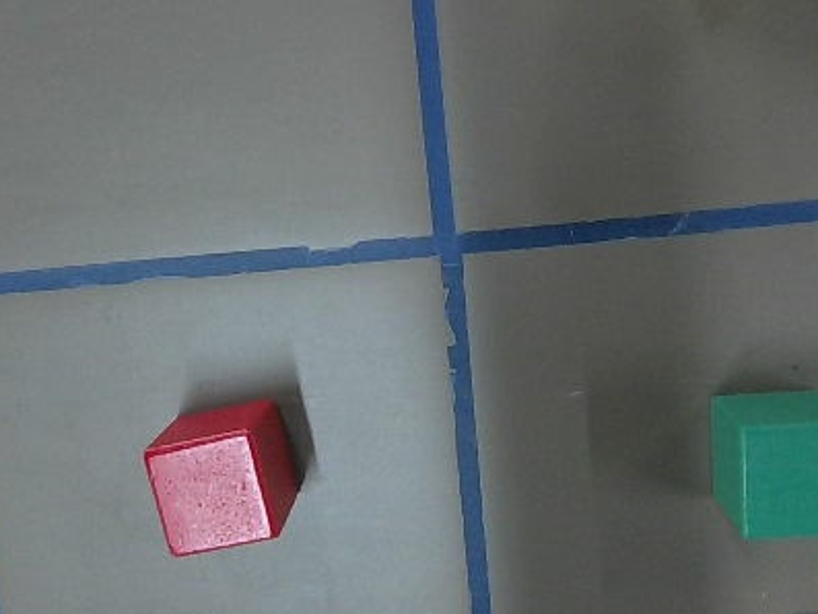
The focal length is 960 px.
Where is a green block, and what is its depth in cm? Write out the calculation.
Pixel: (788, 450)
Opposite edges: (784, 392), (789, 536)
Span in the image = √((789 − 784)² + (536 − 392)²) = 144 px
Real span ≈ 6.3 cm
Distance from the camera = focal length × real span ÷ span in the image = 960 × 6.3 ÷ 144 = 42.0 cm
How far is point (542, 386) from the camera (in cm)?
44.0
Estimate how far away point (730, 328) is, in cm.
43.2
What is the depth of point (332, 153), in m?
0.43
